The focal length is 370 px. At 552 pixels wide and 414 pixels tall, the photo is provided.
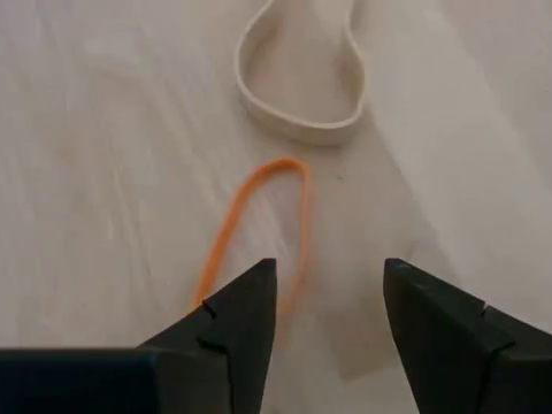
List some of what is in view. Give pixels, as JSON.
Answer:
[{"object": "orange rubber band", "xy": [257, 224]}, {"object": "tan rubber band", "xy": [303, 79]}]

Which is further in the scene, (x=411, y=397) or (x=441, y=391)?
(x=411, y=397)

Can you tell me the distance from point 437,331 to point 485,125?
93mm

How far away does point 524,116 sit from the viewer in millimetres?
132

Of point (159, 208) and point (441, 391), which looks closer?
point (441, 391)

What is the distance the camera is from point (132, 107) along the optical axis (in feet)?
0.473

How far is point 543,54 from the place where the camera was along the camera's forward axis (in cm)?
13.9

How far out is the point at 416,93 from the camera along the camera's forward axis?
0.138 meters

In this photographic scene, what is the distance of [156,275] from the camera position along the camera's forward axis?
0.126m

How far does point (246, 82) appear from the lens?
0.144 m

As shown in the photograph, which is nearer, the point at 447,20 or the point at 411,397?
the point at 411,397

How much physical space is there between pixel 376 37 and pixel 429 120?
4.0 centimetres

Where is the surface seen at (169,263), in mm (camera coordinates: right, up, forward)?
(-36, -19, 127)

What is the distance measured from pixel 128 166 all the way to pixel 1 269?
5.4cm

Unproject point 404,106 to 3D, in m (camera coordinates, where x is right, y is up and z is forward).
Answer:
(0.048, 0.038, 0.137)

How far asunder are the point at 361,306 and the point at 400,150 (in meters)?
0.057

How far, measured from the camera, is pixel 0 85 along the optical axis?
151 mm

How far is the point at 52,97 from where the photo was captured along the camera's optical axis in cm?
14.8
